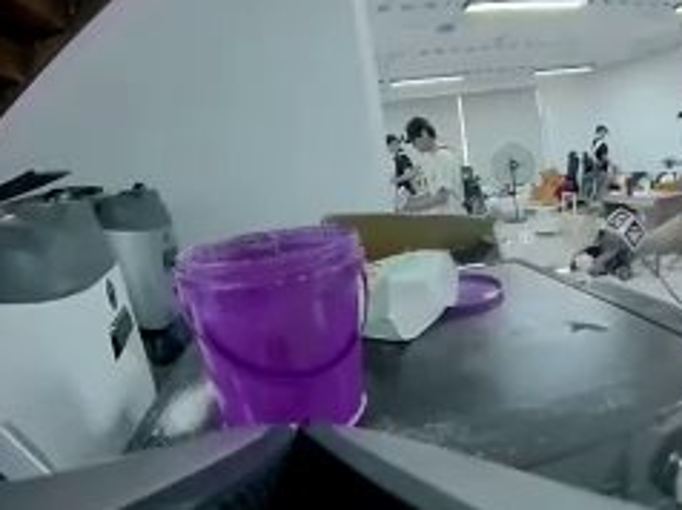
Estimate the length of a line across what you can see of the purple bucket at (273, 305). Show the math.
Actual size ≈ 13.5 cm
Opposite edges: (194, 328), (360, 324)
Size in pixels = √((360 − 194)² + (328 − 324)²) = 166 px
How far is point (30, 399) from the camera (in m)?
0.45
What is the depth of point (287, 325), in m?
0.32
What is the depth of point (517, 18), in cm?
399.8
